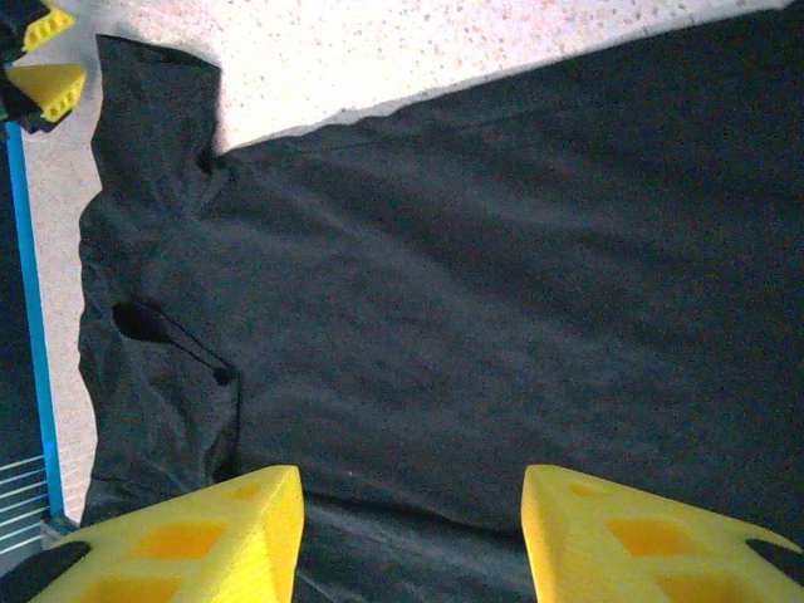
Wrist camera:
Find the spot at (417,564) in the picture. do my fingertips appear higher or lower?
Higher.
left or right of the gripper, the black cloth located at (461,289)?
Right.
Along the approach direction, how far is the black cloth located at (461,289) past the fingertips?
~17.1 cm.
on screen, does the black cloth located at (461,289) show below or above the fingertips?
Above.
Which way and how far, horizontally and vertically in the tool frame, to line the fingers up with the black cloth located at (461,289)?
Right: 2.8 cm / down: 3.6 cm.
